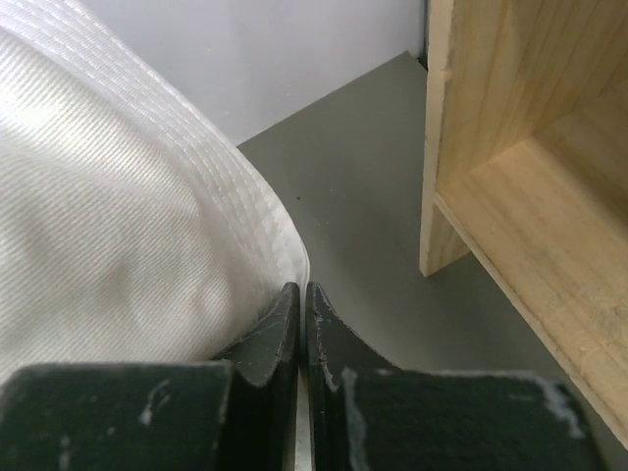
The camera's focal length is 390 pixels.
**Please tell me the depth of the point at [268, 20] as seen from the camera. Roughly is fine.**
45 centimeters

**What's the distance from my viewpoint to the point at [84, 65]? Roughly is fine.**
15 centimeters

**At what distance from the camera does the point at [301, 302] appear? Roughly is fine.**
13 centimeters

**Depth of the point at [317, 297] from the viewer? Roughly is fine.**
12 centimeters

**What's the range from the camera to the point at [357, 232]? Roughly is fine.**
49 centimeters

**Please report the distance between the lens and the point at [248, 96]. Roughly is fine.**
53 centimeters

